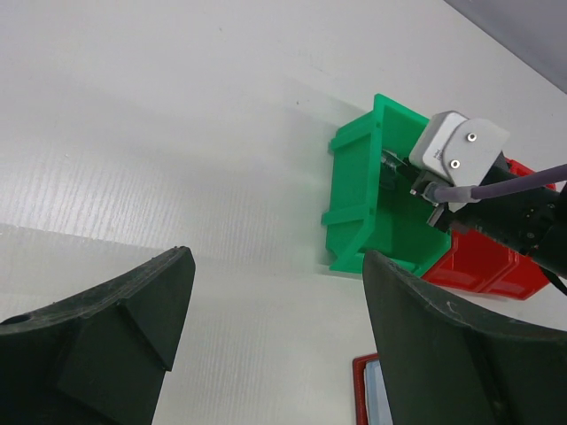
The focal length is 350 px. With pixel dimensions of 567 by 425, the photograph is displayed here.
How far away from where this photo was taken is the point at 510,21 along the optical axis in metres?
0.647

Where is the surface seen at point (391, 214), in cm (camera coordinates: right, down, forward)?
(13.2, -0.2, 44.1)

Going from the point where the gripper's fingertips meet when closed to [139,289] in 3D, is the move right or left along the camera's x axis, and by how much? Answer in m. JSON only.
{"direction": "left", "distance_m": 0.036}

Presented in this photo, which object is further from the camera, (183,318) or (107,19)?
(107,19)

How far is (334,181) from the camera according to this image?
1.305 feet

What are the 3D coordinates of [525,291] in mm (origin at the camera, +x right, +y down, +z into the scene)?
(339, 108, 487)

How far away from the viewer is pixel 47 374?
0.061 metres

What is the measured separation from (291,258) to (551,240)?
222 millimetres

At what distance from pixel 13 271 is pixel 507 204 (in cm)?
37.2

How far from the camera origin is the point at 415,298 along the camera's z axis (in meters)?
0.089

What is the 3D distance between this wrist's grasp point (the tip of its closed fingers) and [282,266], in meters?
0.211

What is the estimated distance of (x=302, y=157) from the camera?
389 mm

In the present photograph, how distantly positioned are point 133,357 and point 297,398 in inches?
11.62

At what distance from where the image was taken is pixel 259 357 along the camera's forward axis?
13.06 inches

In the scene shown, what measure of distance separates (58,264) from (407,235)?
355mm

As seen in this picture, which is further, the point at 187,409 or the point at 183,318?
the point at 187,409

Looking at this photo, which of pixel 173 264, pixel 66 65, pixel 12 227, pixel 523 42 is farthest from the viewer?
pixel 523 42

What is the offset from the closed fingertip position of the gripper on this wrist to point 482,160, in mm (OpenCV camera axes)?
(132, -52, 76)

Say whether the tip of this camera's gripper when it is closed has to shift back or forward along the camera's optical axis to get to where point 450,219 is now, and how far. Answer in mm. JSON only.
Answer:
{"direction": "forward", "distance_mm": 131}

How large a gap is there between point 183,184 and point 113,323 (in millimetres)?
250

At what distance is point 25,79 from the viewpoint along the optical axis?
27.1 centimetres

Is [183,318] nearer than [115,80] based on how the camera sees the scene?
Yes

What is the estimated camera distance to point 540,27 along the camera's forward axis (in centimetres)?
64.9

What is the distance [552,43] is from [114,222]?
85.2cm

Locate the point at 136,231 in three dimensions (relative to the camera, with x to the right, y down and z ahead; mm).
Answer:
(-128, 13, 295)

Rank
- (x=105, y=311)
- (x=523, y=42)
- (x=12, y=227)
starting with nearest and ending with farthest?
(x=105, y=311) → (x=12, y=227) → (x=523, y=42)

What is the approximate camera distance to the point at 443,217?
28.0 centimetres
